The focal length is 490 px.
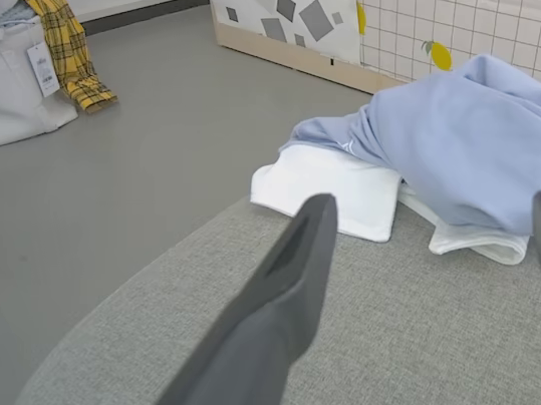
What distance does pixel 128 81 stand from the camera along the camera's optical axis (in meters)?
1.54

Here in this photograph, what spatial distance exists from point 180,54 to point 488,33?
1.03 m

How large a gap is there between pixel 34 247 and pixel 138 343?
77.0 cm

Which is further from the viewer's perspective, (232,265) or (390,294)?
(232,265)

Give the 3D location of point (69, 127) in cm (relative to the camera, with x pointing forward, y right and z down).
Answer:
(134.0, -46.7, -18.4)

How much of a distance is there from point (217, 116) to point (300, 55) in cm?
29.9

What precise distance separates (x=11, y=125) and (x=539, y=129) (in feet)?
4.08

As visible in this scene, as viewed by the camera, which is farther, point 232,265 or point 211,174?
point 211,174

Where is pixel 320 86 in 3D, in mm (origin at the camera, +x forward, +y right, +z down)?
(1381, 136, -328)

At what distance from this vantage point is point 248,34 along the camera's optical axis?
1.50m

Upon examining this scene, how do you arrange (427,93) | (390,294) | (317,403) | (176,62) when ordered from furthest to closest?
(176,62)
(427,93)
(390,294)
(317,403)

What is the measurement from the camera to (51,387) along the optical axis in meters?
0.30

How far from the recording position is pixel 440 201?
10.66 inches

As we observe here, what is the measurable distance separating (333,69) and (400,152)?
109.2cm

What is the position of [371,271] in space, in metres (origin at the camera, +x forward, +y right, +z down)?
(0.288, 0.058, 0.041)

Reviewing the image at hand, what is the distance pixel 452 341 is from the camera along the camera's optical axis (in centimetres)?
23.8

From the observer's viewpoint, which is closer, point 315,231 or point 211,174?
point 315,231

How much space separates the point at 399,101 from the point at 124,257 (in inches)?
28.33

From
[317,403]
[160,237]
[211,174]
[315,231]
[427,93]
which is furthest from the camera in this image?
[211,174]

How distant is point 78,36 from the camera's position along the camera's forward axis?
1.32m

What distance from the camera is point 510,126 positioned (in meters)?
0.25

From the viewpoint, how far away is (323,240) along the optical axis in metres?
0.10

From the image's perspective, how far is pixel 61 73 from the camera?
1.29 m
